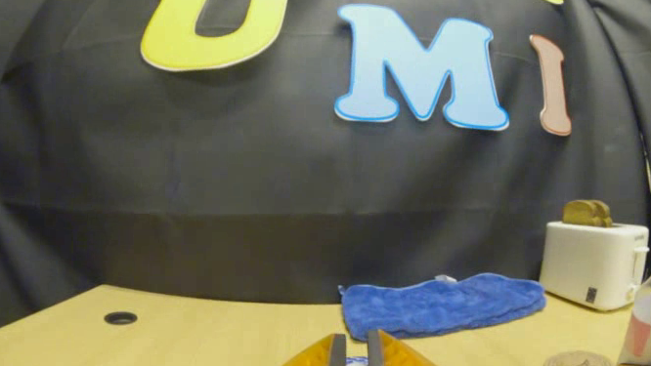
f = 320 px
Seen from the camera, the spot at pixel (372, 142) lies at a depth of 23.3 in.
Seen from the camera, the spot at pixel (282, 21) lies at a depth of 22.8 in.
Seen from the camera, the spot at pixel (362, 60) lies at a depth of 24.1 in.
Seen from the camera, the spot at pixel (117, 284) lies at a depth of 20.8 in.
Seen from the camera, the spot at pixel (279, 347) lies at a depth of 14.5 in.
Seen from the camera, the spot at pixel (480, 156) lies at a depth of 23.6 in.
